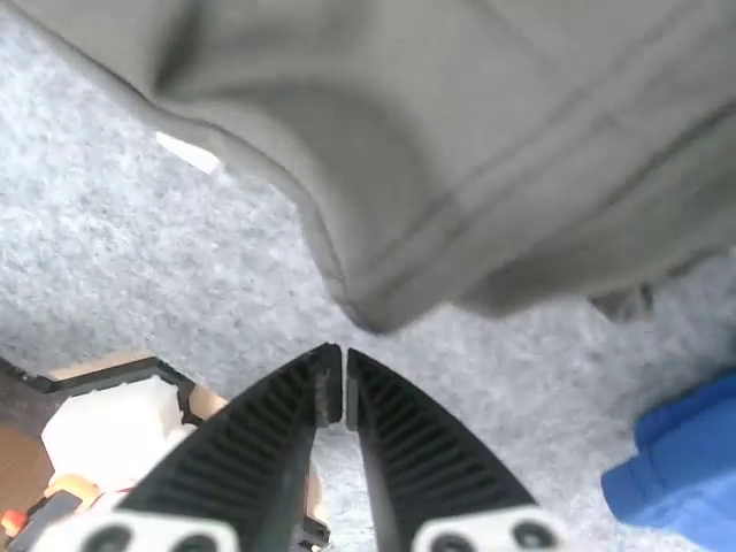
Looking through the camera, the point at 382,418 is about 10.8 centimetres away.
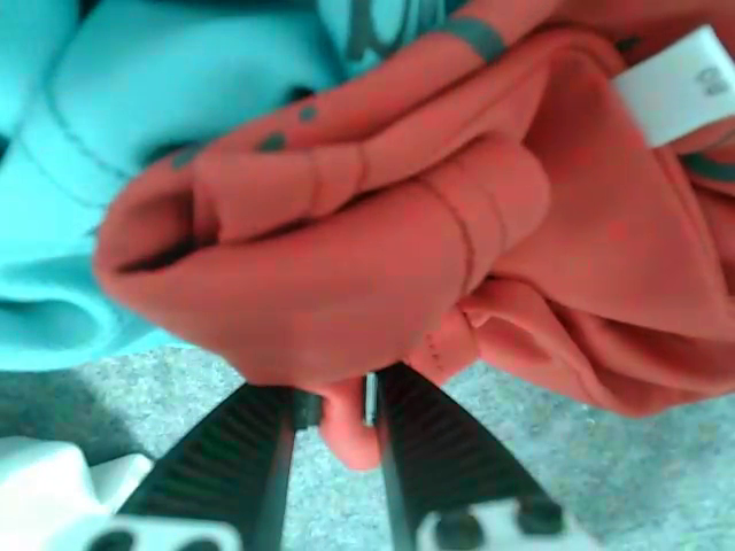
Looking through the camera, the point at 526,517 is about 7.5 centimetres away.
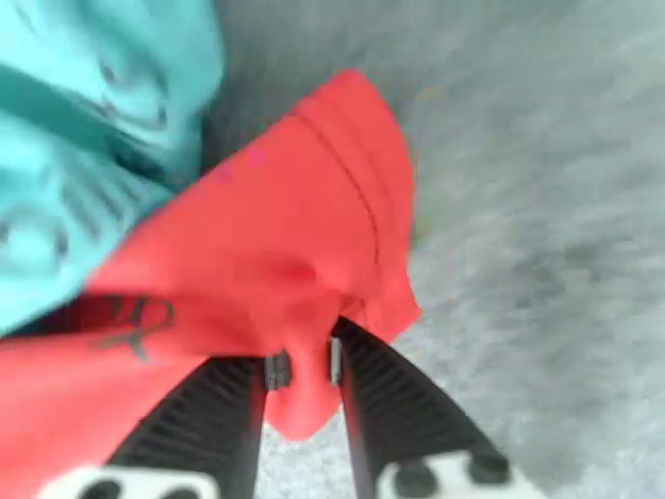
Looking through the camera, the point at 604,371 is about 20.6 centimetres away.
